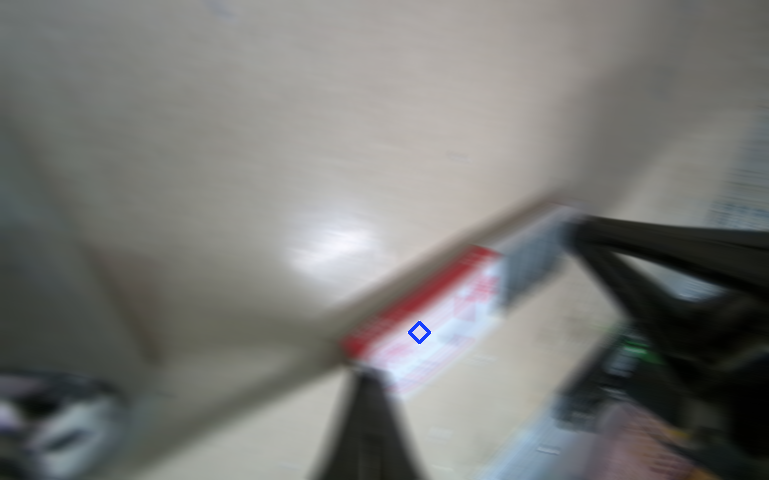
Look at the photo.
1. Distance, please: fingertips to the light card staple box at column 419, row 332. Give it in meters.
0.026
